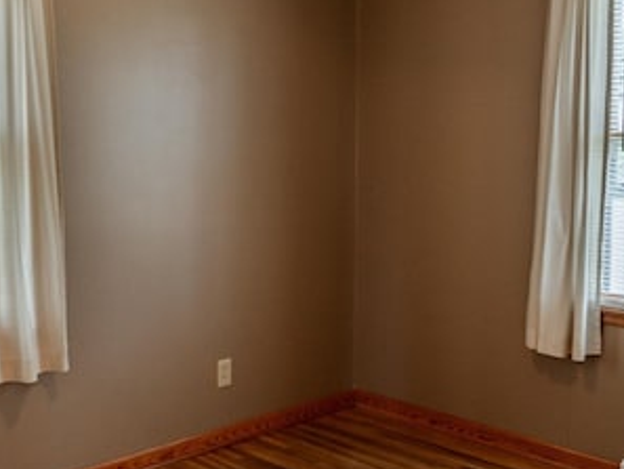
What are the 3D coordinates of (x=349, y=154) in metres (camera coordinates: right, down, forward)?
(0.20, -0.43, 4.70)

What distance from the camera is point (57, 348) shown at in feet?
11.3

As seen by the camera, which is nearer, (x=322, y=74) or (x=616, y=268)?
(x=616, y=268)

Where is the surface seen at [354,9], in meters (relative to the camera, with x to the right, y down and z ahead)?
(0.22, -1.19, 4.62)

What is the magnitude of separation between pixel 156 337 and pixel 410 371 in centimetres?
138

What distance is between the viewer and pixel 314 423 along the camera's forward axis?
458 centimetres

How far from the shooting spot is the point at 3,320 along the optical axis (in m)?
3.29

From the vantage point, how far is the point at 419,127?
4402 mm

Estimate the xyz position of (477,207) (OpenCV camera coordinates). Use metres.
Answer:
(0.79, -0.13, 4.20)

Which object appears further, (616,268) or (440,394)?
(440,394)

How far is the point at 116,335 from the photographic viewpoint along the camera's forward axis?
12.5 feet

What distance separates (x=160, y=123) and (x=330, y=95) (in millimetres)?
1067

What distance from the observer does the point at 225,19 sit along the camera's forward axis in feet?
13.3

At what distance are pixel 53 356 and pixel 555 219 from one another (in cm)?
213

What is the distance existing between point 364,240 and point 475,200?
0.76m

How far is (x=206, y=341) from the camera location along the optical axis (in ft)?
13.6

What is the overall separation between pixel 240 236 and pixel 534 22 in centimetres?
167

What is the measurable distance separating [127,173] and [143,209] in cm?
18

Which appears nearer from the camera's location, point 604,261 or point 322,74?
point 604,261

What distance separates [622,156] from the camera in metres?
3.66

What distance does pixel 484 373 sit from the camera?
13.9ft
